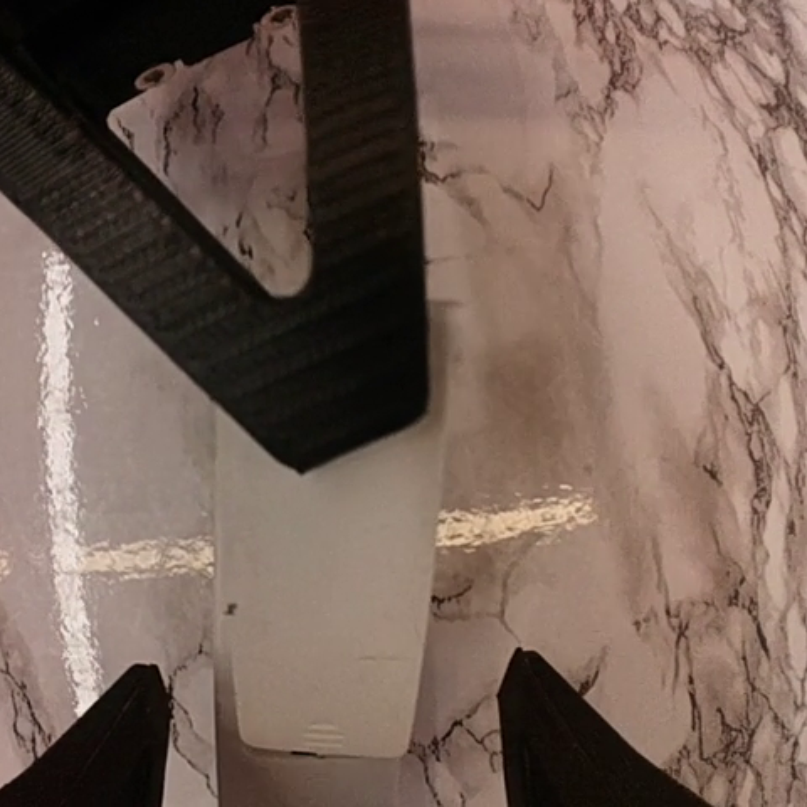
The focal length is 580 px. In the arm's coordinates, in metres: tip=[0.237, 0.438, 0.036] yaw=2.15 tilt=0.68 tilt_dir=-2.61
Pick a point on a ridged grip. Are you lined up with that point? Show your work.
Ridged grip: at (325, 737)
Spot straight below the gripper: (336, 689)
Gap right in the image: about -0.003 m
Gap up in the image: about 0.001 m
Image right, in the arm's axes = (cos(yaw), sin(yaw)) = (cos(2.15), sin(2.15)) = (-0.547, 0.837)
Image up, in the arm's axes = (-sin(yaw), cos(yaw)) = (-0.837, -0.547)
Move = gap right * image right + gap up * image up = -0.003 * (-0.547, 0.837) + 0.001 * (-0.837, -0.547) = (0.001, -0.003) m
Target = tip + move = (0.237, 0.438) + (0.001, -0.003) = (0.238, 0.435) m
Distance to move = sqrt(0.001^2 + (-0.003)^2) = 0.003 m
Lined up (within 0.02 m)? 0.003 < 0.02, so yes
